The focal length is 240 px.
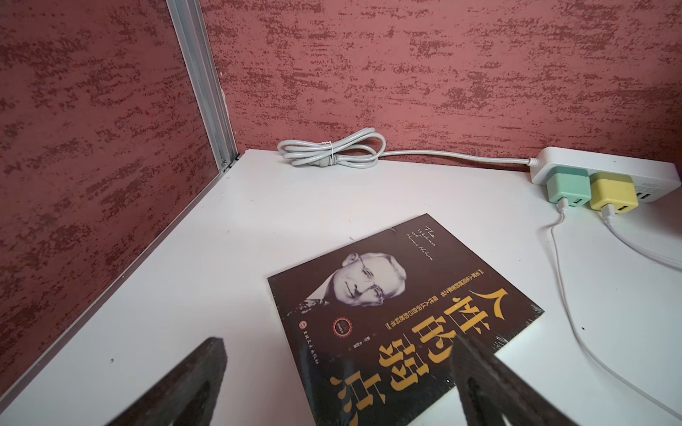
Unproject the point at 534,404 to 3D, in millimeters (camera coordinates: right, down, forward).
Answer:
(50, 46, 61)

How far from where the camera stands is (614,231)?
30.8 cm

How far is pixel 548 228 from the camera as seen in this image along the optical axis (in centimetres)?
31.4

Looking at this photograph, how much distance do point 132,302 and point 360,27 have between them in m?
0.423

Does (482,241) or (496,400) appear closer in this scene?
(496,400)

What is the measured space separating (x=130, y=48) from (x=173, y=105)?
0.082 m

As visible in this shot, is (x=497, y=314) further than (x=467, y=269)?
No

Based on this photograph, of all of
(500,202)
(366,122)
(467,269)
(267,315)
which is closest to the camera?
(267,315)

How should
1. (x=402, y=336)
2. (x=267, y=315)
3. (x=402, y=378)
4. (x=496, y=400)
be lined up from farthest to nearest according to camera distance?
(x=267, y=315) > (x=402, y=336) > (x=402, y=378) > (x=496, y=400)

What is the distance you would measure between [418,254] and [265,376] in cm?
17.9

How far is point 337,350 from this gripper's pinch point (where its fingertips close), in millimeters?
103

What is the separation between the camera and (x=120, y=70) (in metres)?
0.287

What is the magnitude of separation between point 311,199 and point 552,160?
360mm

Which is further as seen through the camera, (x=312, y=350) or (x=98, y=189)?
(x=98, y=189)

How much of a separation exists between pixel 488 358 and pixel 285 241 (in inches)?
9.46

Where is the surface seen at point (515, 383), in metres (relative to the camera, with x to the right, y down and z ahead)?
(0.050, 0.046, 0.067)

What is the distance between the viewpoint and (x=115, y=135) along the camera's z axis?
0.943 feet

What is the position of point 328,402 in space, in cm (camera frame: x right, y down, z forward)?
(-0.7, 12.1, 16.1)

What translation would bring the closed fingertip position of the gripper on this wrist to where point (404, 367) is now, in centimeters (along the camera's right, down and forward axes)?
(4.9, 5.9, 8.2)

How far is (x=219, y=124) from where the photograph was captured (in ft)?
1.441

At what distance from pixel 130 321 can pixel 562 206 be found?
0.522 metres

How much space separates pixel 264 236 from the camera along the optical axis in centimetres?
29.6

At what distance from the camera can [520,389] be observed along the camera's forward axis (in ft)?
0.213

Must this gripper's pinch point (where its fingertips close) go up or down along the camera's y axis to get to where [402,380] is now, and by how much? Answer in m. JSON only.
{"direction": "down", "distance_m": 0.063}

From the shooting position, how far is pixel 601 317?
8.79 inches

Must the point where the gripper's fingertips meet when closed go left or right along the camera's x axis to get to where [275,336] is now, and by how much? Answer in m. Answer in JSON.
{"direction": "left", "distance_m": 0.054}

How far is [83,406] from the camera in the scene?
169mm
